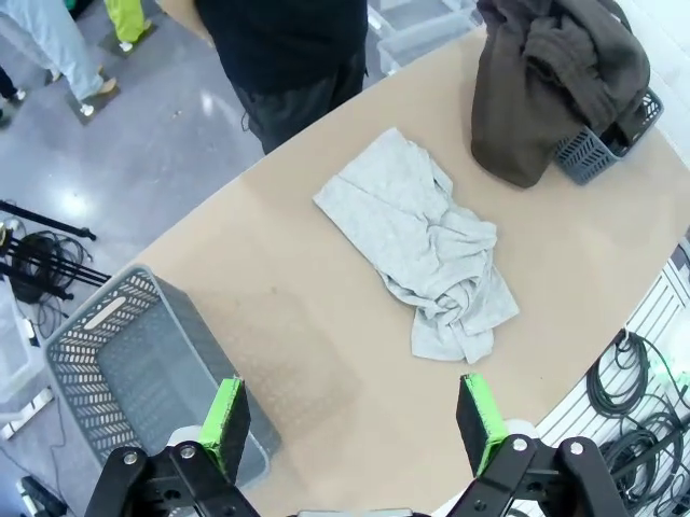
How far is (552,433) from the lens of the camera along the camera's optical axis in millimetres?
624

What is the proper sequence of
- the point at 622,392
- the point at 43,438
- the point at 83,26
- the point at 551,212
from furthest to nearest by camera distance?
the point at 83,26 > the point at 43,438 > the point at 622,392 > the point at 551,212

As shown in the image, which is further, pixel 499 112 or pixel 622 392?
pixel 622 392

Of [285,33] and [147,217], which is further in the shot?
[147,217]

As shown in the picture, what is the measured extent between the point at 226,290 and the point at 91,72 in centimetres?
177.0

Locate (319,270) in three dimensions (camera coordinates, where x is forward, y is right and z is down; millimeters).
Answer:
(564, -36, 15)

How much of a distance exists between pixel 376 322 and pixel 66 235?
1704mm

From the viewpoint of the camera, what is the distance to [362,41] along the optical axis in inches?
29.45

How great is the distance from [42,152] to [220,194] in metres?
1.91

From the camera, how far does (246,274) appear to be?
566 mm

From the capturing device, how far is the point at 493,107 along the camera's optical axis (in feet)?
1.66

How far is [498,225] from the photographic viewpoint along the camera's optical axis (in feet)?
1.88

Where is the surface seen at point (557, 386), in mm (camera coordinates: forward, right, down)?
(512, 326, 192)

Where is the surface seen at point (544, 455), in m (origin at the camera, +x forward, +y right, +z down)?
(0.090, 0.056, 0.055)

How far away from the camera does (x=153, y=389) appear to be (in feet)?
1.72

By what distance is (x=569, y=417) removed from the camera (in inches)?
24.79

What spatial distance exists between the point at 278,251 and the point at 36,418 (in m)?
1.77

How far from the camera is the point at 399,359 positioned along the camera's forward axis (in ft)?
1.74

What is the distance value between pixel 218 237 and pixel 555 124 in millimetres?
531

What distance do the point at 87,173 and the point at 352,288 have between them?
67.73 inches

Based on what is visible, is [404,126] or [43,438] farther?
[43,438]

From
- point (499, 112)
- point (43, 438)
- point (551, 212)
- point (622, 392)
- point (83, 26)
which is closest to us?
point (499, 112)

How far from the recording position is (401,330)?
0.54m
